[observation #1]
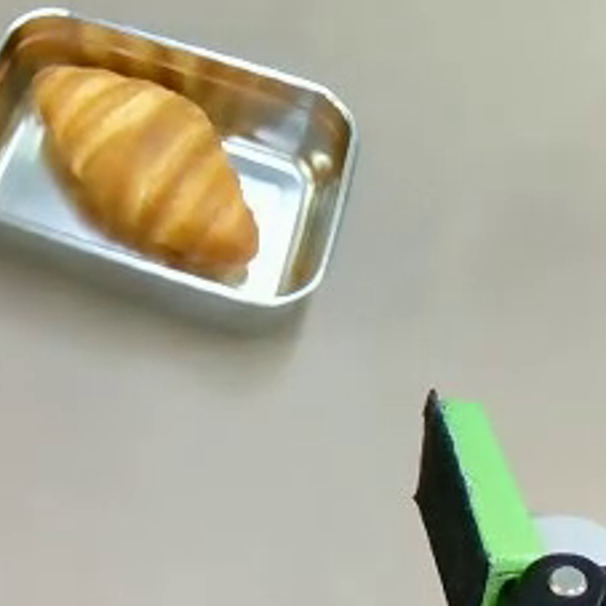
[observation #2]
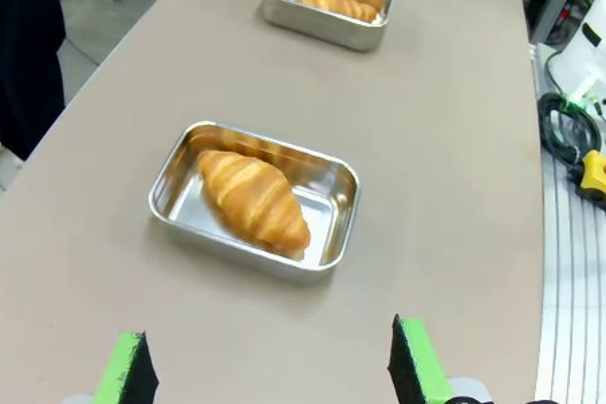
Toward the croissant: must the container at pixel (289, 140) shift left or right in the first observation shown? Left
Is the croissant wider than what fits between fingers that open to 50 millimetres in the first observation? Yes
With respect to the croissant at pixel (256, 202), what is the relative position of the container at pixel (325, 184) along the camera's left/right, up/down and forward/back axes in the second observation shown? Right by 71 millimetres / up by 18 millimetres / forward by 46 millimetres
